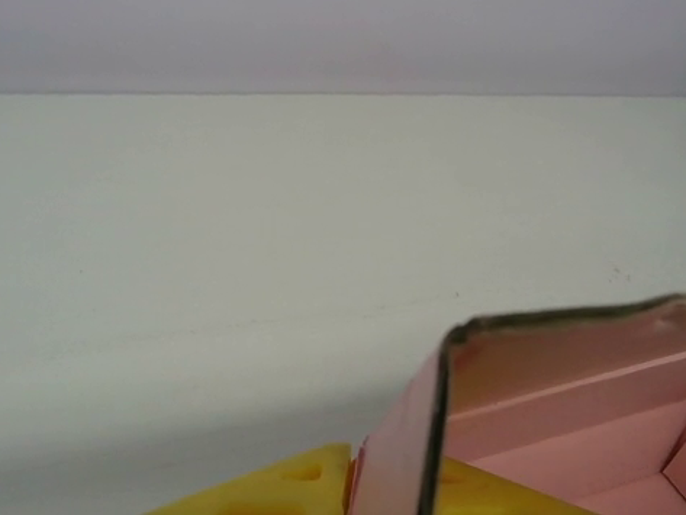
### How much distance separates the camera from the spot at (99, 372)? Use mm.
236 mm

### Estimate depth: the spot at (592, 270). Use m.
0.336 m

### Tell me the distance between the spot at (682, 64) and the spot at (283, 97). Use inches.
19.6 in

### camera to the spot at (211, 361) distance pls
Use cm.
24.7 cm

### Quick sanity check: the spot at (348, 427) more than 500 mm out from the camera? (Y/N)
N

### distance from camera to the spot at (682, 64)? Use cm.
66.2 cm

